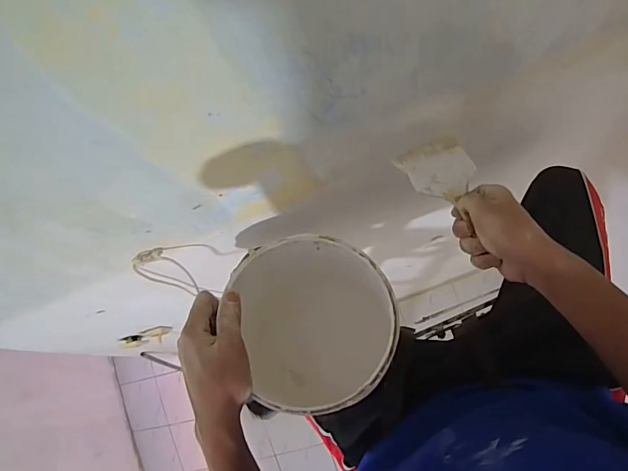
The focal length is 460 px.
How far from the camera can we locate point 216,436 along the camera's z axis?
1.293 feet

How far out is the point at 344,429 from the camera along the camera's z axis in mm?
548

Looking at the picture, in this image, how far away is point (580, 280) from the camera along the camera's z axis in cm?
36.1

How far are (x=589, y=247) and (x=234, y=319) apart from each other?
19.67 inches

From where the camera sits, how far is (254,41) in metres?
0.336

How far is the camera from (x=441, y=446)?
0.349 meters

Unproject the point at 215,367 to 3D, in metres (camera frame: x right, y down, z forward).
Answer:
(-0.092, 0.121, 0.405)

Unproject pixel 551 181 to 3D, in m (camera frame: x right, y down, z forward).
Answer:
(0.388, -0.084, 0.682)

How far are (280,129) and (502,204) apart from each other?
23.9 centimetres

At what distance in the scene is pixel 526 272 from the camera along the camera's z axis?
0.395 meters

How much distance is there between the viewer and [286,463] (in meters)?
2.478

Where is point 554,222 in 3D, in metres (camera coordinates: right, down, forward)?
(0.376, -0.016, 0.653)

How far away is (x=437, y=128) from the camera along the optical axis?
0.565 m

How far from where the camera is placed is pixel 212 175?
1.730ft
